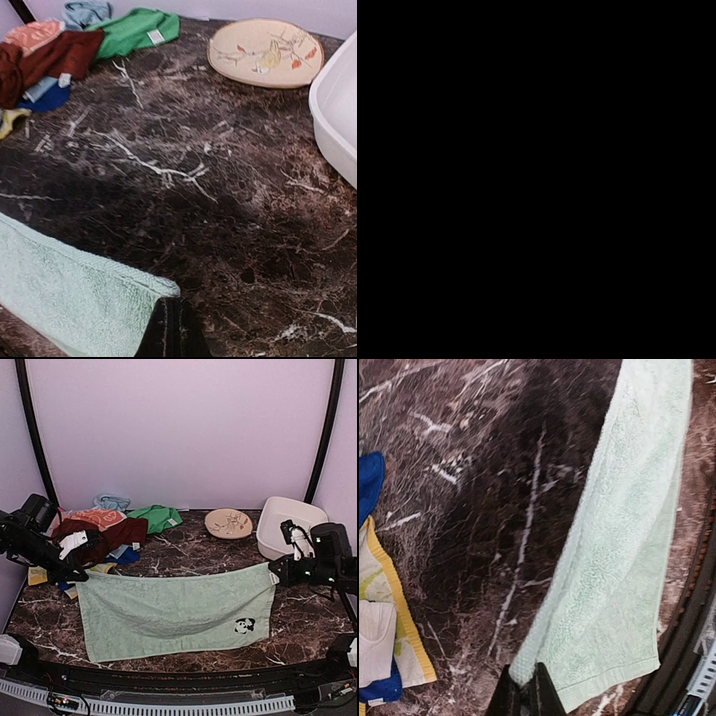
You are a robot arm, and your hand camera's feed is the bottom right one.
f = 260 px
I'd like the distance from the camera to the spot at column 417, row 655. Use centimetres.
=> 24.1 centimetres
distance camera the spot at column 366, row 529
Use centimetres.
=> 24.5 centimetres
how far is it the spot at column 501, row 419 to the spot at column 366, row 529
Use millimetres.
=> 208 millimetres
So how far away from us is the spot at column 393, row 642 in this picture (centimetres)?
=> 23.0 centimetres
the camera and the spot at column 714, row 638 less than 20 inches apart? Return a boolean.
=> true
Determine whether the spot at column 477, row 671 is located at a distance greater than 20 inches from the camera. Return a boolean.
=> false
